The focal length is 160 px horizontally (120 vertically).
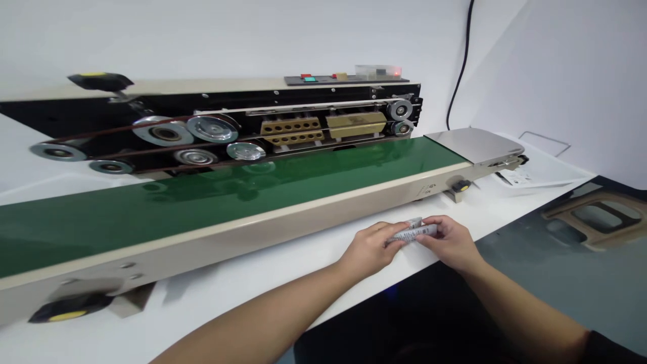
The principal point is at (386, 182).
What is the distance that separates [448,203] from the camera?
0.387m

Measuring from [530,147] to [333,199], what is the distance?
2.204 ft

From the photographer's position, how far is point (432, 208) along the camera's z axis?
0.370 metres

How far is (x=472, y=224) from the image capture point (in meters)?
0.344

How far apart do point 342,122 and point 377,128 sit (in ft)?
0.242

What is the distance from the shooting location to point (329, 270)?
0.227 m

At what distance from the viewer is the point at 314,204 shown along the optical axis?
7.92 inches

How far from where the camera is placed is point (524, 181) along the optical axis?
43.3 cm

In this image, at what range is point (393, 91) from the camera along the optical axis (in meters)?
0.320

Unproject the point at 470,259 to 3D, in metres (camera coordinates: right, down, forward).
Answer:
(0.123, 0.149, 0.235)

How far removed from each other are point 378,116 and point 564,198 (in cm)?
207.9

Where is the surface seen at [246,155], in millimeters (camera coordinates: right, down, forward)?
(-231, -59, 266)

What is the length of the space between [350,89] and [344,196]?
9.87 inches

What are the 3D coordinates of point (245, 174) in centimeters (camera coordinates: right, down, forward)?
(-25.7, -2.0, 29.5)

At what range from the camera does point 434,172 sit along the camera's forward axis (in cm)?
26.2

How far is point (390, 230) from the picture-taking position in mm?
239
